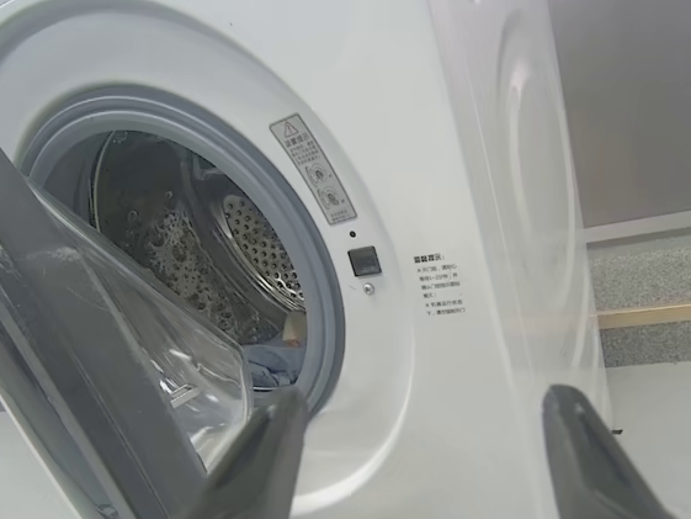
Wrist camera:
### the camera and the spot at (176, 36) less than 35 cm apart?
No.

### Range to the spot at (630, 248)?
117.4 cm.

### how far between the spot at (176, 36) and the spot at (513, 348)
32.3 cm.

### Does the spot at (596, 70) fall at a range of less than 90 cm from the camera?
No.

